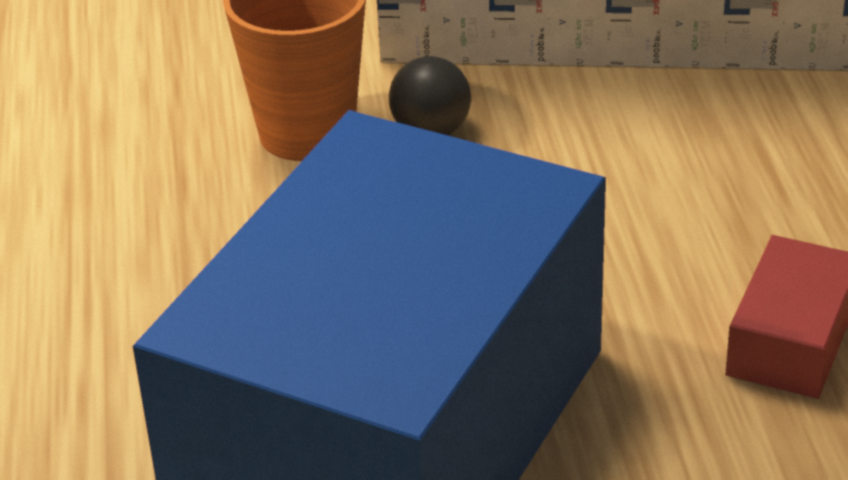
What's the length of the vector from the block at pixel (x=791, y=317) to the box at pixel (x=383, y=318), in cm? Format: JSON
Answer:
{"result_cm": 18.5}
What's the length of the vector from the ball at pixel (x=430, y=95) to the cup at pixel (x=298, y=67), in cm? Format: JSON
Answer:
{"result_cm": 6.6}
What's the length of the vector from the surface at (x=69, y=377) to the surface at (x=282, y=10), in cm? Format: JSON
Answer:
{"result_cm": 22.1}
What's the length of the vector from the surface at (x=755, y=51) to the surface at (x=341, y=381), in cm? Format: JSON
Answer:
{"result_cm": 38.4}
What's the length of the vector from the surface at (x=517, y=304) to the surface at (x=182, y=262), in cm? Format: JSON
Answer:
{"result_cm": 22.2}
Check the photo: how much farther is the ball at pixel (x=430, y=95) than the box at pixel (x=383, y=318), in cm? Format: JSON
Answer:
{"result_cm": 21.6}
